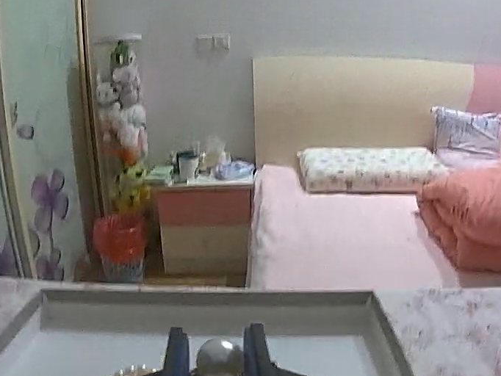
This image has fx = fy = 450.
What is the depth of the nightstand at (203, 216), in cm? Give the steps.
True size: about 47.8 cm
Endpoints: (203, 177), (203, 275)
Apparent size = 275 - 177 = 98 px
Distance = focal length * true size / apparent size = 450 * 47.8 / 98 = 219.5 cm
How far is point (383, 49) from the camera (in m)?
2.08
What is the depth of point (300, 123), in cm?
218.6
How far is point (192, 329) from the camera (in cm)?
41.3
